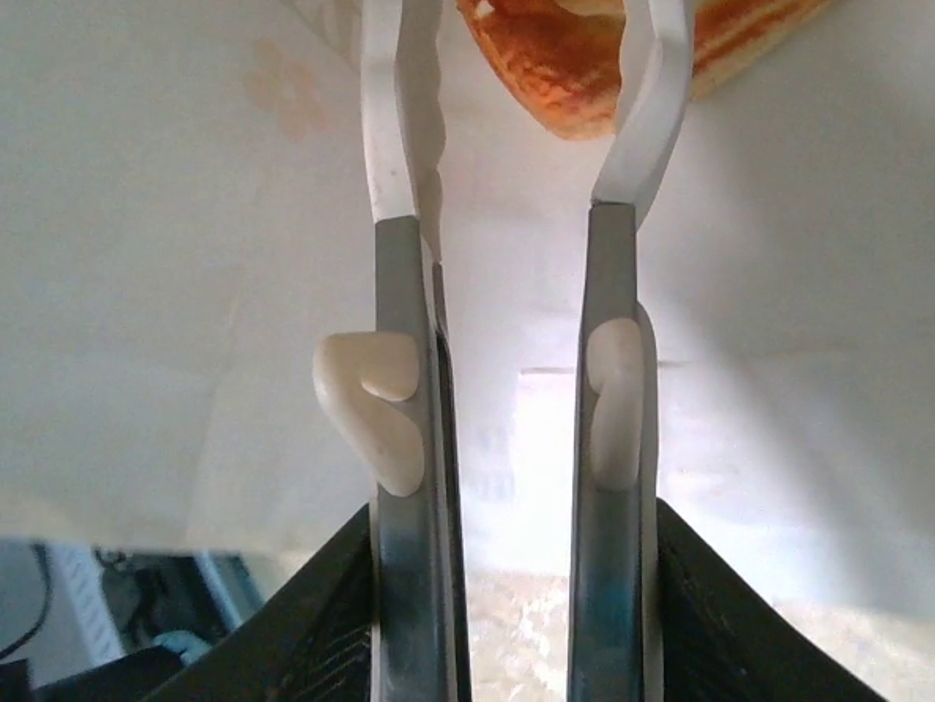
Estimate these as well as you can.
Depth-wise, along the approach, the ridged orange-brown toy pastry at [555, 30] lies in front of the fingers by 11.5 cm.
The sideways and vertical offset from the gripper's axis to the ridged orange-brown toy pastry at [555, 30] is 1.1 cm to the right and 6.5 cm up.
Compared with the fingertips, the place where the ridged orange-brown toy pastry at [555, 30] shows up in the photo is higher.
